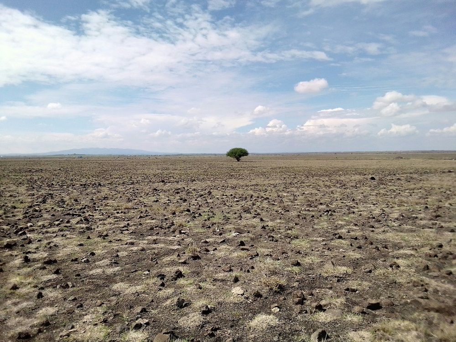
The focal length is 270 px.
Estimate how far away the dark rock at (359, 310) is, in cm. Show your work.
Edge pixels: (351, 310), (365, 310)
Real size ≈ 24.4 cm
Size in the image = 365 − 351 = 14 px
Depth = focal length × real size / size in the image = 270 × 24.4 / 14 = 470.6 cm
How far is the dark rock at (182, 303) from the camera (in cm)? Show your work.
Edge pixels: (173, 302), (190, 302)
Real size ≈ 31.9 cm
Size in the image = 190 − 173 = 17 px
Depth = focal length × real size / size in the image = 270 × 31.9 / 17 = 506.6 cm
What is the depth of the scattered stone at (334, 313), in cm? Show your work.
Edge pixels: (324, 313), (342, 313)
Real size ≈ 32.4 cm
Size in the image = 342 − 324 = 18 px
Depth = focal length × real size / size in the image = 270 × 32.4 / 18 = 486.0 cm
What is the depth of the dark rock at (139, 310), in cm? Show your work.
Edge pixels: (134, 311), (146, 308)
Real size ≈ 23.3 cm
Size in the image = √((146 − 134)² + (311 − 308)²) = 12 px
Depth = focal length × real size / size in the image = 270 × 23.3 / 12 = 524.2 cm
